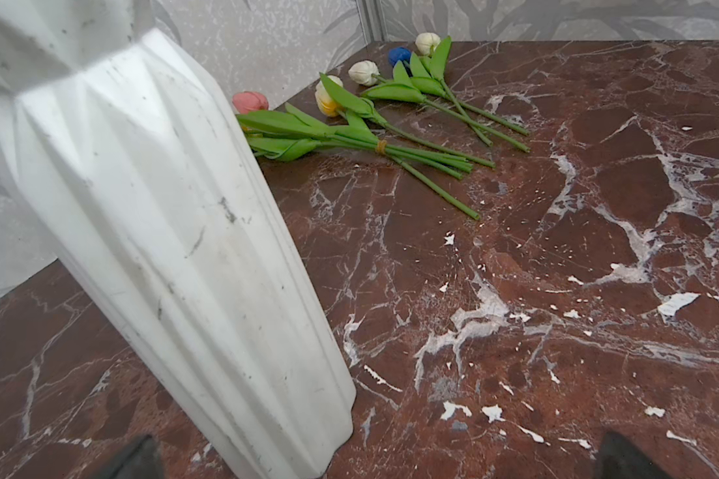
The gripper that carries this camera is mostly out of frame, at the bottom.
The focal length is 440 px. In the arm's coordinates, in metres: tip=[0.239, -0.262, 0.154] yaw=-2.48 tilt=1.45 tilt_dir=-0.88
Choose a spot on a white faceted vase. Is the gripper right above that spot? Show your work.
White faceted vase: pixel (131, 167)
Where the gripper would land: below the picture
Gap right in the picture ≈ -0.070 m
Gap up in the picture ≈ 0.076 m
Picture right, in the arm's axes = (cos(yaw), sin(yaw)) = (cos(-2.48), sin(-2.48)) = (-0.789, -0.614)
Picture up, in the arm's axes = (-sin(yaw), cos(yaw)) = (0.614, -0.789)
Move = gap right × picture right + gap up × picture up = -0.070 × (-0.789, -0.614) + 0.076 × (0.614, -0.789) = (0.102, -0.017) m
Goal = tip + move = (0.239, -0.262) + (0.102, -0.017) = (0.341, -0.279) m
Length of the move = √(0.102² + (-0.017)²) = 0.103 m
Lined up (within 0.02 m)? 0.103 ≥ 0.02, so no
